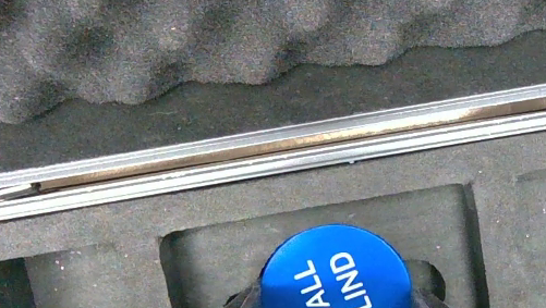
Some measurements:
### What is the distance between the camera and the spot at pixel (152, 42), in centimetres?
12.6 centimetres

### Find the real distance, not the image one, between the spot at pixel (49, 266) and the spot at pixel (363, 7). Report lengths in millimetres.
128 millimetres

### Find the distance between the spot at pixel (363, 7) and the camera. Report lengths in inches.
4.8 inches

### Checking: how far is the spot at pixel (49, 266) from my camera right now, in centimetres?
16.4 centimetres

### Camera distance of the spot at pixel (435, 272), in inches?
5.7 inches

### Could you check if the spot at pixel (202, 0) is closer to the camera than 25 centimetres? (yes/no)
Yes

